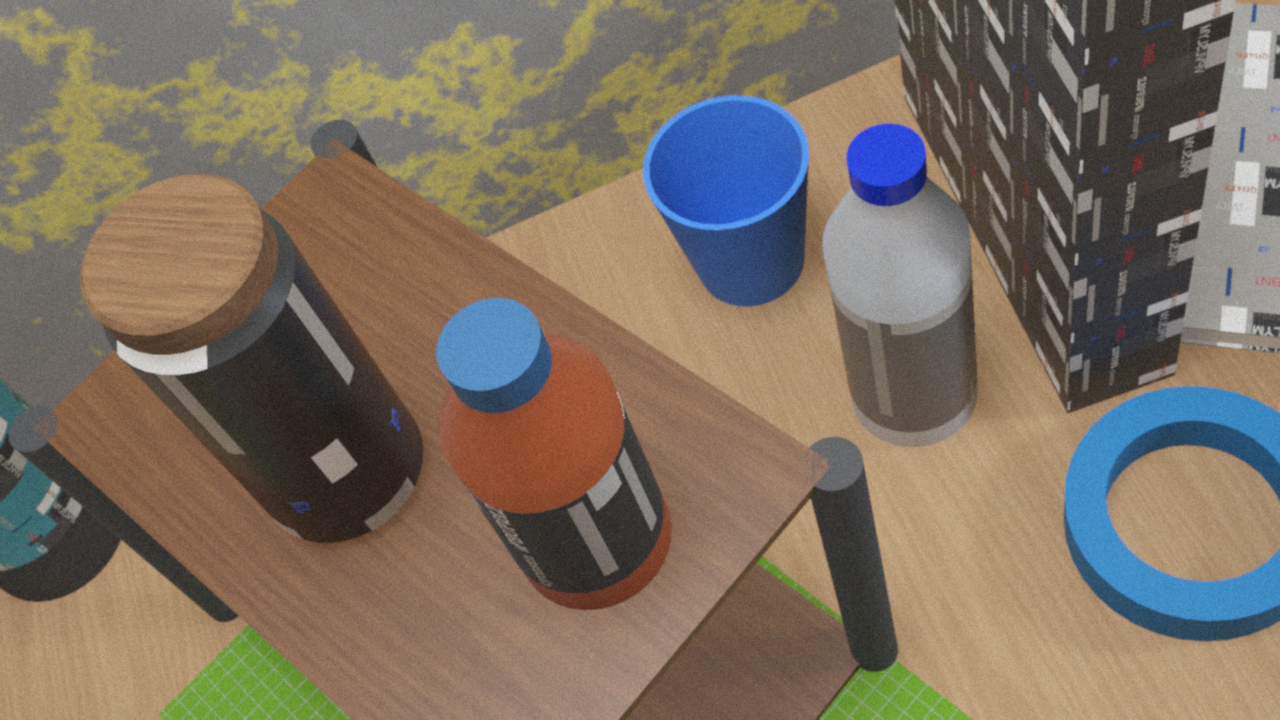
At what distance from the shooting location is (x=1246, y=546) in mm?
683

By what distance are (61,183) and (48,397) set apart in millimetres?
214

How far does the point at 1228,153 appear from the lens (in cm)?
77.0

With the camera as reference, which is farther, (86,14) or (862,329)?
(86,14)

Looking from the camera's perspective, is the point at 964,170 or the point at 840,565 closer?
the point at 840,565

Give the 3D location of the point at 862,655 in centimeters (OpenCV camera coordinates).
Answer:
(9.5, 12.6, 67.3)

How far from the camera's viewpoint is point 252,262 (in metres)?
0.450

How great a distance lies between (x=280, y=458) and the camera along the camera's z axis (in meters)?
0.505

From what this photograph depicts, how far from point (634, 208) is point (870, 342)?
0.218 meters

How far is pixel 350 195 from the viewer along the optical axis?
649mm

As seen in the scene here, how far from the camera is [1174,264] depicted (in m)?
0.649

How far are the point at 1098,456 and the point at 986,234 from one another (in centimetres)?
13.1

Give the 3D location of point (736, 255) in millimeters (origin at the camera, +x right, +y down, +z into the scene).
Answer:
(46, -50, 746)

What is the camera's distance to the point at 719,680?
0.696 metres

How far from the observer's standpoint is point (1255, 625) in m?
0.655

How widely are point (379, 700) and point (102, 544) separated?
1.045 ft

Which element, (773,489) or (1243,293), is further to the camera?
(1243,293)
